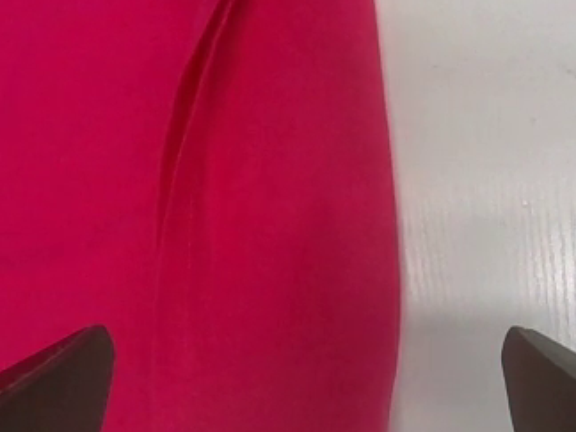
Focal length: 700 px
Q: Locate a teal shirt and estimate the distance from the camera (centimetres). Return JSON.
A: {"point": null, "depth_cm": null}
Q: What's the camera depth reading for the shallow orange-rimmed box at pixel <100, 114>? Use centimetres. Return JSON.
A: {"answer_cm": null}
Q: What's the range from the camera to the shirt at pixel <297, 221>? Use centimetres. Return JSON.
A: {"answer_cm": 29.1}
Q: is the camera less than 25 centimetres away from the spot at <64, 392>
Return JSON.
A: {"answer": true}
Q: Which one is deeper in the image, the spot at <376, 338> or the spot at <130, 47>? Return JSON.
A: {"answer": "spot at <130, 47>"}
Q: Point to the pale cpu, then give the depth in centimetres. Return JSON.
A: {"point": null, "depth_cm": null}
